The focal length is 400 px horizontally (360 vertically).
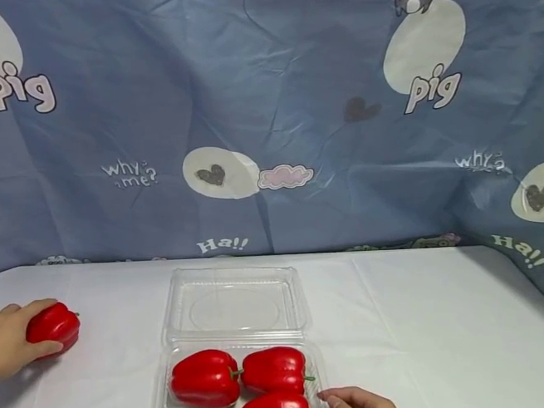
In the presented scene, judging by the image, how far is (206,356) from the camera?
0.55 m

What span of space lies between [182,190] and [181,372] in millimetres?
297

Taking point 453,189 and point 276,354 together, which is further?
point 453,189

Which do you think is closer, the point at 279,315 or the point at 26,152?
the point at 26,152

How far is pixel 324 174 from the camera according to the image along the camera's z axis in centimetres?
65.9

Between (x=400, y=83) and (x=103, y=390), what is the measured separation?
2.120ft

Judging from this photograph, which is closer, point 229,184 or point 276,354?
point 276,354

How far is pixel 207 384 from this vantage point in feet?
1.71

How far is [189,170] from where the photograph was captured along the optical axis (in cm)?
61.2

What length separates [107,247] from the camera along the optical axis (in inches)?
28.84

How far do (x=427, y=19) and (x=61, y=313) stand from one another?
69.2 centimetres

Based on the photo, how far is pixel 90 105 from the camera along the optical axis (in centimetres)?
50.6

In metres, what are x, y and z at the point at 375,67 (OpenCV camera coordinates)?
(0.139, -0.207, 0.553)

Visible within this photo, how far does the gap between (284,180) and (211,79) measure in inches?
8.76

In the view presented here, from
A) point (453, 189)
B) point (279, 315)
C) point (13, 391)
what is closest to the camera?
point (13, 391)

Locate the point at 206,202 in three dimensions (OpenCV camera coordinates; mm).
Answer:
(-111, -3, 666)

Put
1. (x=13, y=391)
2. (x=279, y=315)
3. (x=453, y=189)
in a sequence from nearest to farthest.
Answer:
(x=13, y=391) → (x=279, y=315) → (x=453, y=189)

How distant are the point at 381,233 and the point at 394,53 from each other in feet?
1.37

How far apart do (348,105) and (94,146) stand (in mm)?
382

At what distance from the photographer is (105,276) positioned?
2.392 ft

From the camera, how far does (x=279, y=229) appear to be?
0.75 m

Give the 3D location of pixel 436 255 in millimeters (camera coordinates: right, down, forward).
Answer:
(323, 111, 846)

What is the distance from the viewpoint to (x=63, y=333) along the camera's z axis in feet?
1.85
